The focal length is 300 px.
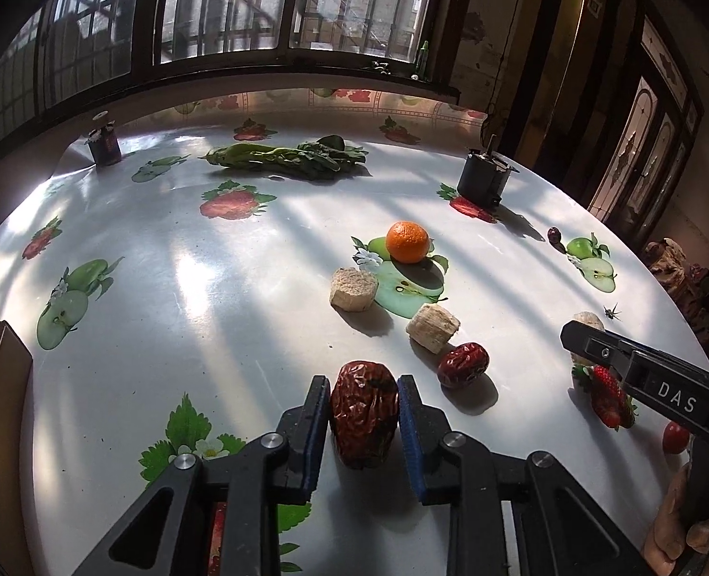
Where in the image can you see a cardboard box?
(4, 362)

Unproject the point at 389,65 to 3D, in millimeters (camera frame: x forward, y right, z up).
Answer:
(1001, 141, 967)

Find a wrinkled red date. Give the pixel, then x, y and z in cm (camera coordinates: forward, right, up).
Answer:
(363,420), at (9.9, 0.3, -4.8)

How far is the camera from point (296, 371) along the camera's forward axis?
0.143 metres

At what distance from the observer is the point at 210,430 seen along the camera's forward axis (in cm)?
11.2

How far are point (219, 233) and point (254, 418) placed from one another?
0.509 ft

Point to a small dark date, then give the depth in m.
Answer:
(554, 236), 0.293 m

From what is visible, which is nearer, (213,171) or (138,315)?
(138,315)

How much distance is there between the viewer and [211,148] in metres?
0.374

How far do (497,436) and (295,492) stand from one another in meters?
0.117

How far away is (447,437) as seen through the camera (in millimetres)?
71

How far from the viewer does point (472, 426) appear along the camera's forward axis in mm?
131

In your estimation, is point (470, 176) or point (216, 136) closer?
point (470, 176)

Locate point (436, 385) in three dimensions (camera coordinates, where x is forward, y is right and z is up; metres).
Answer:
(0.148, 0.044, -0.052)

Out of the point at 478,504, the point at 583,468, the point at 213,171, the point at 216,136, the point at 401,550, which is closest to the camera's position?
the point at 478,504

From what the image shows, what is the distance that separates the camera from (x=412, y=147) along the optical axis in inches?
18.39

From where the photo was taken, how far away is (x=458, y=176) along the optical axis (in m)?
0.398

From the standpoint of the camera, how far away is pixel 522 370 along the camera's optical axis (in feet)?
0.527

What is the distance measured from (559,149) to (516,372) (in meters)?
1.317

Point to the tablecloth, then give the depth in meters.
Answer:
(173,295), 0.166 meters

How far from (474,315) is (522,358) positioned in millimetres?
45
